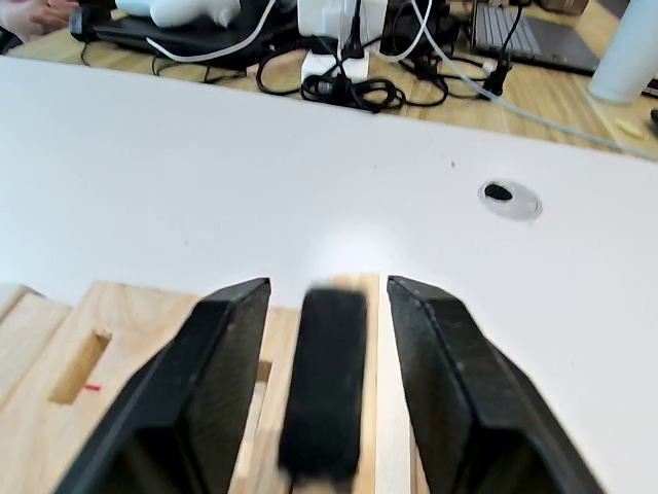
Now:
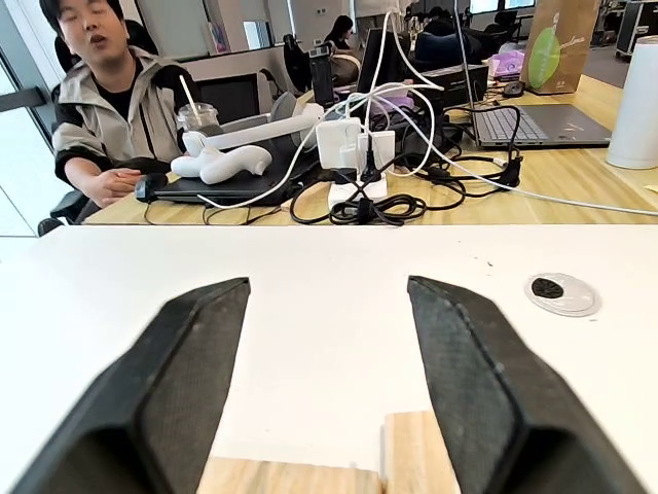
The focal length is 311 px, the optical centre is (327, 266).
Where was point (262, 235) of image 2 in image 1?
[223, 100]
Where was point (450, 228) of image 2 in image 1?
[424, 125]
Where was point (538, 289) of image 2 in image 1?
[490, 193]
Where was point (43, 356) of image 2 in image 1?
out of view
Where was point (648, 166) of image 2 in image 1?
[623, 101]
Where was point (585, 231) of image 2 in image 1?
[547, 148]
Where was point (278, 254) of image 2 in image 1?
[239, 121]
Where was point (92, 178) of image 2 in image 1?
[15, 5]
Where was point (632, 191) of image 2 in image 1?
[600, 122]
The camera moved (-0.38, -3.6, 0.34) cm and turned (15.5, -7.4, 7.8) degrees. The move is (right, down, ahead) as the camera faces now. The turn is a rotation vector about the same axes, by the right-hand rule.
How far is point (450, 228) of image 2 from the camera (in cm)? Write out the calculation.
Same point in image 1: (424, 125)
Lens distortion: small
Without the rotation = (424, 125) rotated by (-15.5, 7.4, -7.8) degrees = (446, 200)
Shift in y = 200 - 228 = -28 px
Pixels from centre = 200 - 266 = -66 px
Depth = (focal length * move down - pixels from centre * move ahead) / shift = (311 * (-3.6) - (-66) * 0.34) / (-28) = (-1119.6 - (-22.44)) / (-28) = -1097.16 / (-28) = 39.2 cm
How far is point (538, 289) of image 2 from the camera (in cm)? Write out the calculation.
Same point in image 1: (490, 193)
Lens distortion: small
Without the rotation = (490, 193) rotated by (-15.5, 7.4, -7.8) degrees = (531, 251)
Shift in y = 251 - 289 = -38 px
Pixels from centre = 251 - 266 = -15 px
Depth = (focal length * move down - pixels from centre * move ahead) / shift = (311 * (-3.6) - (-15) * 0.34) / (-38) = (-1119.6 - (-5.1)) / (-38) = -1114.5 / (-38) = 29.3 cm
